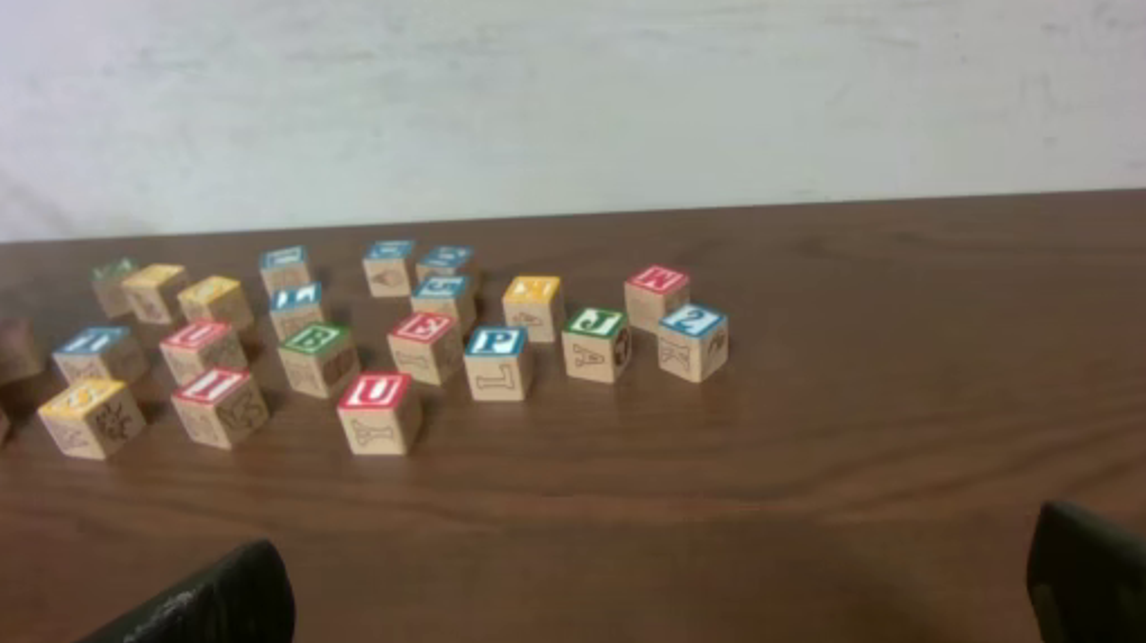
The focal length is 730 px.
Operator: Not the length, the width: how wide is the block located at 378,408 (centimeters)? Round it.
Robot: Roughly 4cm
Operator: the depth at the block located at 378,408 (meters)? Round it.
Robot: Roughly 0.36m
